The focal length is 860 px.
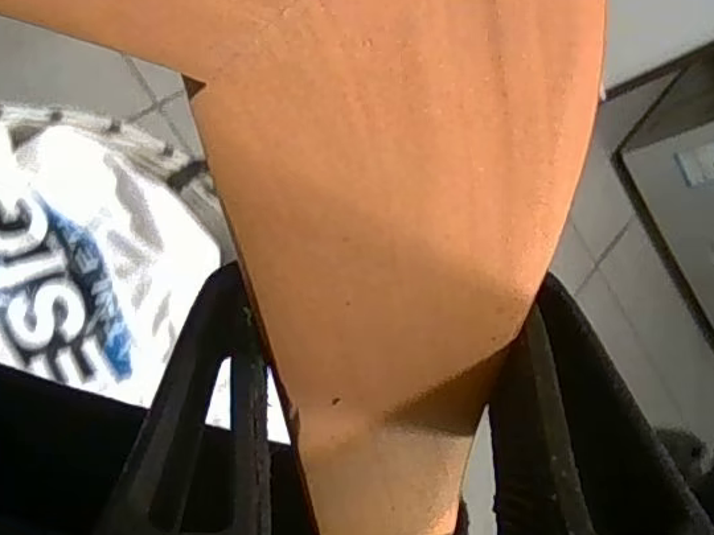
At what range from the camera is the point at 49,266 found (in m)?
0.540

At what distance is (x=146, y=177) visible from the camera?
60.1cm

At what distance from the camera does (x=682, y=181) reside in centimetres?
147.4

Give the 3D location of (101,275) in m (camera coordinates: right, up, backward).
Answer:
(-0.169, -0.005, -0.562)

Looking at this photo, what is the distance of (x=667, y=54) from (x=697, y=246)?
0.337 meters

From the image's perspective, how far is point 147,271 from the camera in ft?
1.906

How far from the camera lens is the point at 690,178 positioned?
1462 mm

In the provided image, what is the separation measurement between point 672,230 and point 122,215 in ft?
3.847

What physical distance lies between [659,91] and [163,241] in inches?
44.31

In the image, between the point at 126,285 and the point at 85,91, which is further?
the point at 85,91

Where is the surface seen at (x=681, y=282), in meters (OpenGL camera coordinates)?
(0.588, -0.028, -1.612)

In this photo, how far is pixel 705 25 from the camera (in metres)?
1.320

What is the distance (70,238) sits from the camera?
0.553 meters

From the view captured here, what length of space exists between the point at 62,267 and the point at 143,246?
6.1 centimetres

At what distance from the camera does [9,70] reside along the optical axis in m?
0.925
